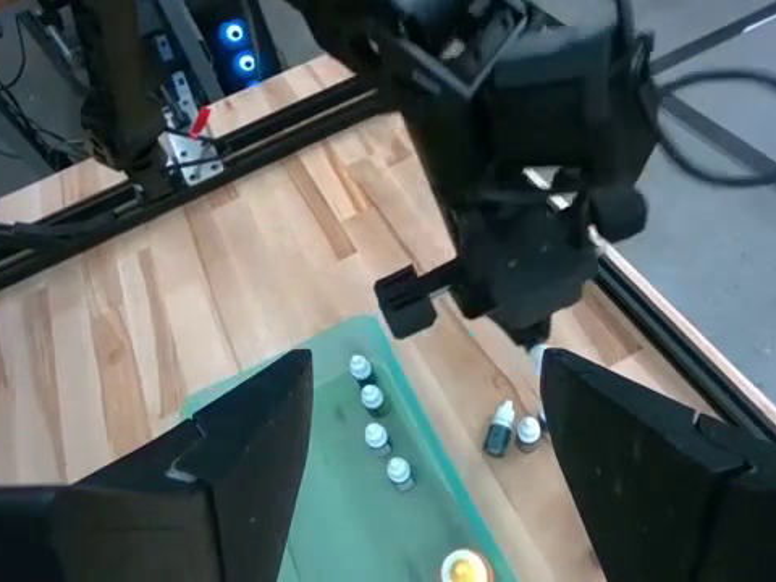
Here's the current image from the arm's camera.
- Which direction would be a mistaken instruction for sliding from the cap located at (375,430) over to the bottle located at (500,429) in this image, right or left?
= left
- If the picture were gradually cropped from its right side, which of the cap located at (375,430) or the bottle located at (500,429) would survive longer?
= the cap
